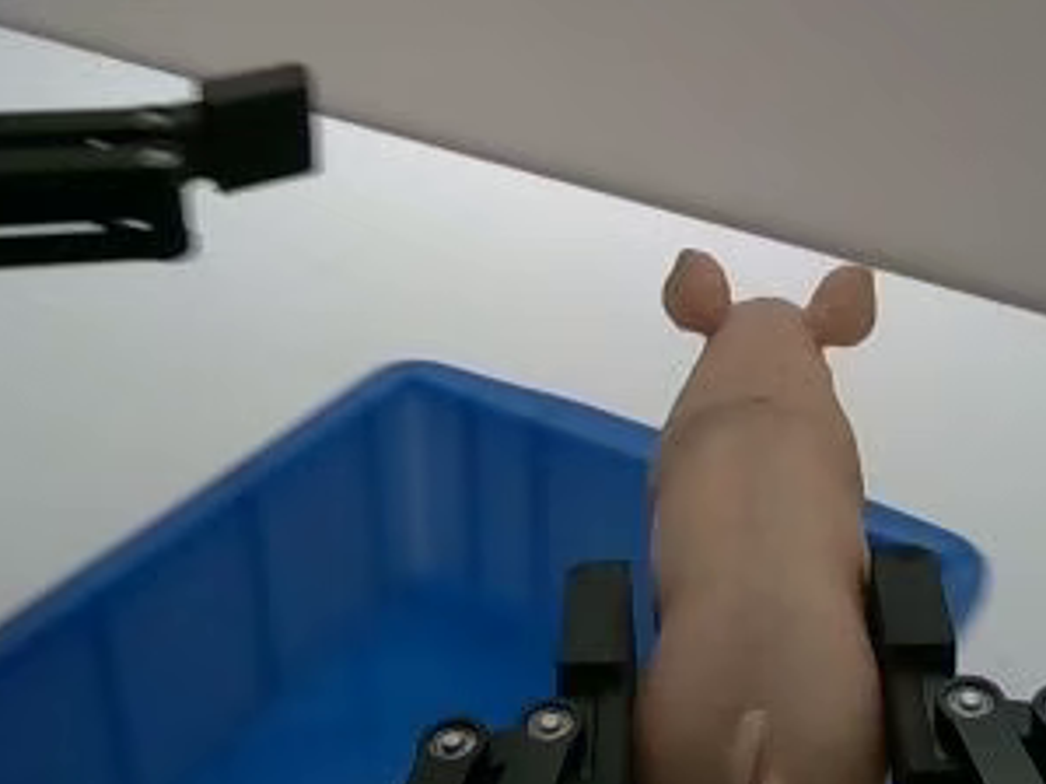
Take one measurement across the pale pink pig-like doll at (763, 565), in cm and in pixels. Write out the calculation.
Real size ≈ 2.5 cm
Edge pixels: (652, 565), (865, 565)
Size in the image = 865 - 652 = 213 px
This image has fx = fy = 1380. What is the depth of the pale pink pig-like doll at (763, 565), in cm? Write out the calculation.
Depth = focal length × real size / size in the image = 1380 × 2.5 / 213 = 16.2 cm
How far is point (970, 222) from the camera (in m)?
0.614
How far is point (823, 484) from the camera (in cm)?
16.4
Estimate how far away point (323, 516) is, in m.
0.369
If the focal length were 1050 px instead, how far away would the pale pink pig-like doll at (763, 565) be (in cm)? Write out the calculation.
Depth = focal length × real size / size in the image = 1050 × 2.5 / 213 = 12.3 cm
